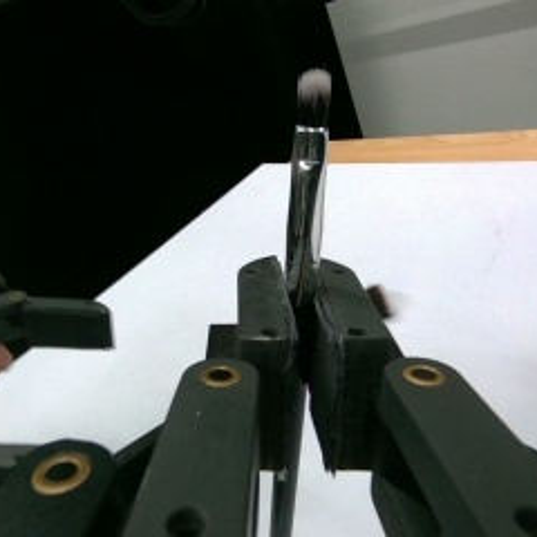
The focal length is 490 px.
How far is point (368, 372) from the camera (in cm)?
7.7
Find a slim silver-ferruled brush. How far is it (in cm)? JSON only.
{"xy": [312, 135], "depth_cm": 8.7}
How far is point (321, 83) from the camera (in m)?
0.084
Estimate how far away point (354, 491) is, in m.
0.235
